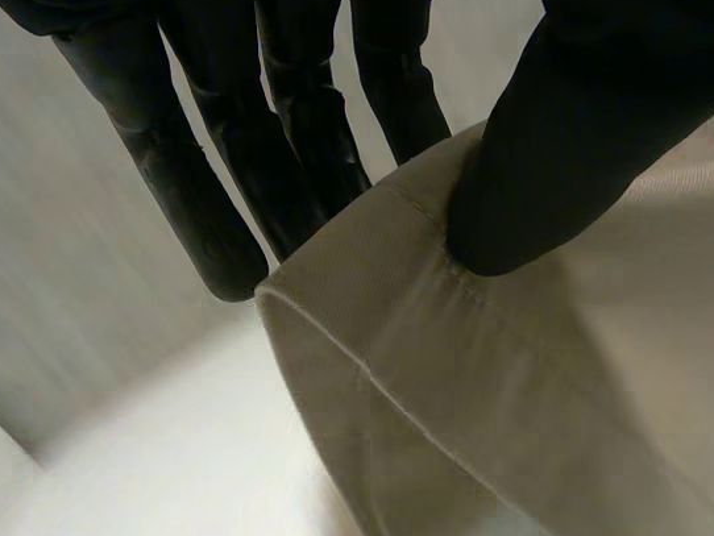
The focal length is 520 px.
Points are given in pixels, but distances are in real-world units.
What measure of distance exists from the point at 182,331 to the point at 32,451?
0.834 ft

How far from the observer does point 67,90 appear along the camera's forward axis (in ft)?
2.168

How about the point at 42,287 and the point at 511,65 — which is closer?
the point at 42,287

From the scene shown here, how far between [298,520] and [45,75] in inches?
24.41

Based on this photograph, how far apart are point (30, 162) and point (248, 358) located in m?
0.368

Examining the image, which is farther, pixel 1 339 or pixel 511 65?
pixel 511 65

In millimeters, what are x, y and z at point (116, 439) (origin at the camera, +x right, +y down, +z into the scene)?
(-299, 214, 641)

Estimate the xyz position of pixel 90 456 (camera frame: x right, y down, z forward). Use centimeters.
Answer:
(-33.0, 23.4, 63.6)

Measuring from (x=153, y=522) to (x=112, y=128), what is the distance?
49.1cm

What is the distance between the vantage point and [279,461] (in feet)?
1.307

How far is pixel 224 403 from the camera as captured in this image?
55.8cm

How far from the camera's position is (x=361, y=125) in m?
0.771

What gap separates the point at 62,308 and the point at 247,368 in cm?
27.9

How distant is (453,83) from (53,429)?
0.766 meters

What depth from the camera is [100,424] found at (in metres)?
0.724

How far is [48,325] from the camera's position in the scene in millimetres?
691

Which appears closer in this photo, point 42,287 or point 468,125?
point 42,287

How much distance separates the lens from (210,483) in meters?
0.421

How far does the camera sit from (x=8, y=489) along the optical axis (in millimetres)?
618

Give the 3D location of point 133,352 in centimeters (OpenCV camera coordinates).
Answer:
(-31.3, 11.9, 72.8)

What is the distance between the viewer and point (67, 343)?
702 millimetres
